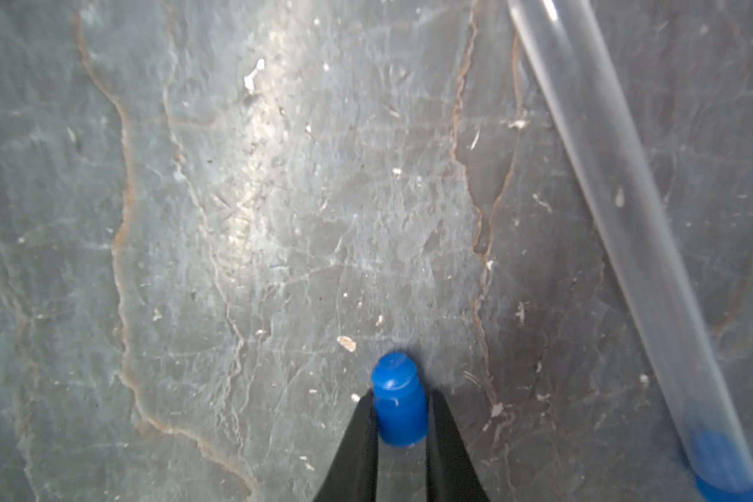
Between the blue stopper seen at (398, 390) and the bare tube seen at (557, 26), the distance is 10.1 cm.
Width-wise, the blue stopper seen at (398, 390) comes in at 1.6 cm.
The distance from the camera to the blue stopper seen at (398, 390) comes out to 8.7 cm.
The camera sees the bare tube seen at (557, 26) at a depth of 7.4 cm.
